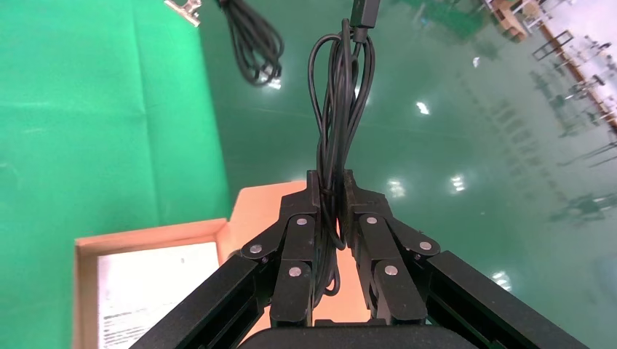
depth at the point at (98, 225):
15.8 inches
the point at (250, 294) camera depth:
3.6 inches
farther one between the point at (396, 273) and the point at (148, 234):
the point at (148, 234)
